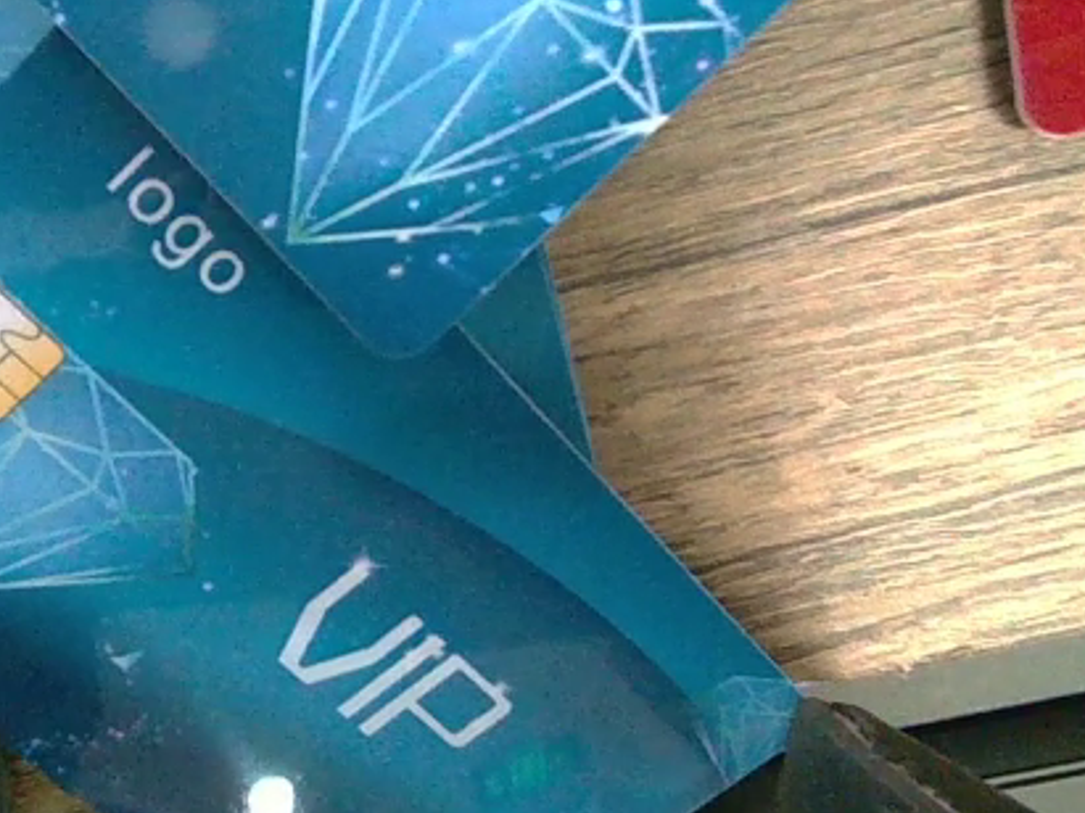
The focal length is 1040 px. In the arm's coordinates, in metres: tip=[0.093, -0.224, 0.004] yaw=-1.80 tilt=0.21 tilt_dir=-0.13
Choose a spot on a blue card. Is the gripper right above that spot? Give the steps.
Blue card: at (294, 595)
Spot straight below the gripper: (397, 771)
Offset right in the image ≈ -0.008 m
Offset up in the image ≈ 0.021 m
Image right, in the arm's axes = (cos(yaw), sin(yaw)) = (cos(-1.80), sin(-1.80)) = (-0.227, -0.974)
Image up, in the arm's axes = (-sin(yaw), cos(yaw)) = (0.974, -0.227)
Move = offset right × image right + offset up × image up = -0.008 × (-0.227, -0.974) + 0.021 × (0.974, -0.227) = (0.022, 0.003) m
New position = tip + move = (0.093, -0.224) + (0.022, 0.003) = (0.115, -0.221) m
Distance to move = √(0.022² + 0.003²) = 0.022 m
Lined up (within 0.02 m)? 0.022 ≥ 0.02, so no
